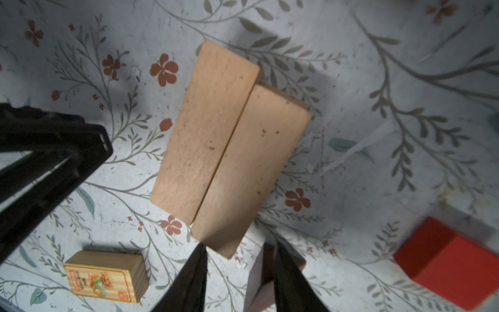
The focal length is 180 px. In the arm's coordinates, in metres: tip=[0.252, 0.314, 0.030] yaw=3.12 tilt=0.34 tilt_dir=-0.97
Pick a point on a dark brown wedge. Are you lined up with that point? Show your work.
Dark brown wedge: pixel (258, 281)
Going straight down, the gripper lands at: (245, 228)
Error right in the image ≈ 0.011 m
Error up in the image ≈ -0.015 m
Image right, in the arm's axes = (cos(yaw), sin(yaw)) = (cos(3.12), sin(3.12)) = (-1.000, 0.022)
Image up, in the arm's axes = (-sin(yaw), cos(yaw)) = (-0.022, -1.000)
Move = error right × image right + error up × image up = 0.011 × (-1.000, 0.022) + (-0.015) × (-0.022, -1.000) = (-0.011, 0.015) m
Target = tip + move = (0.252, 0.314) + (-0.011, 0.015) = (0.241, 0.329) m
Length of the move = √((-0.011)² + 0.015²) = 0.019 m
Lined up (within 0.02 m)? 0.019 < 0.02, so yes
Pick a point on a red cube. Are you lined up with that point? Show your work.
Red cube: pixel (448, 259)
Going straight down, the gripper lands at: (245, 228)
Error right in the image ≈ 0.097 m
Error up in the image ≈ 0.007 m, after correcting for the viewing angle (in raw pixels, the point is below the landing spot)
Image right, in the arm's axes = (cos(yaw), sin(yaw)) = (cos(3.12), sin(3.12)) = (-1.000, 0.022)
Image up, in the arm's axes = (-sin(yaw), cos(yaw)) = (-0.022, -1.000)
Move = error right × image right + error up × image up = 0.097 × (-1.000, 0.022) + 0.007 × (-0.022, -1.000) = (-0.097, -0.005) m
Target = tip + move = (0.252, 0.314) + (-0.097, -0.005) = (0.155, 0.309) m
Length of the move = √((-0.097)² + (-0.005)²) = 0.097 m
Lined up (within 0.02 m)? 0.097 ≥ 0.02, so no
